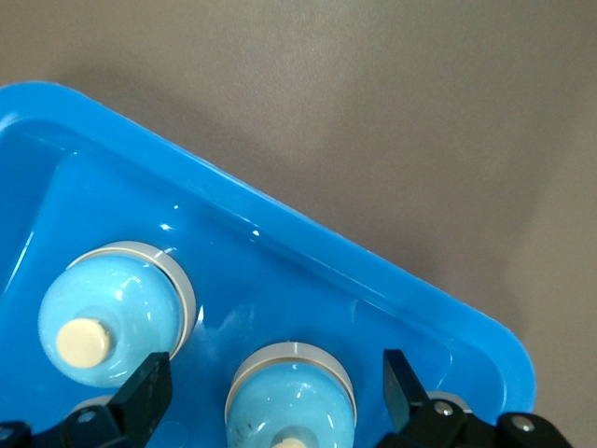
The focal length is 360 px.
> Is the light-blue bell @ (121, 305) less than 6 inches from the gripper's fingertips?
[1] No
[2] Yes
[2]
